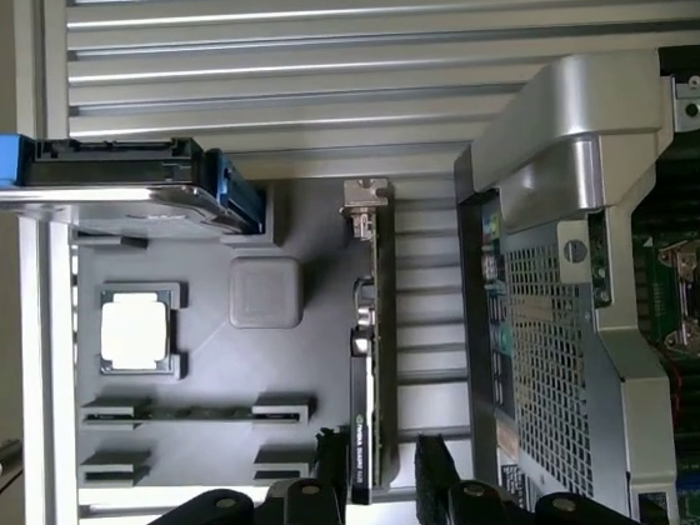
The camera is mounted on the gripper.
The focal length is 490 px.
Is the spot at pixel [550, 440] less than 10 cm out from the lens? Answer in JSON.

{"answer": false}

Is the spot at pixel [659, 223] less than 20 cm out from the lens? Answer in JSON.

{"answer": false}

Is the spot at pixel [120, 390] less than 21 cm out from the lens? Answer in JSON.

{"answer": false}

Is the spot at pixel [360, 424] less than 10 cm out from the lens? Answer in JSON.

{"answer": false}

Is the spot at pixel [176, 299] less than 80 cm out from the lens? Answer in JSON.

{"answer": true}

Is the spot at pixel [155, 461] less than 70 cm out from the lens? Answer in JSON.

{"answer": true}

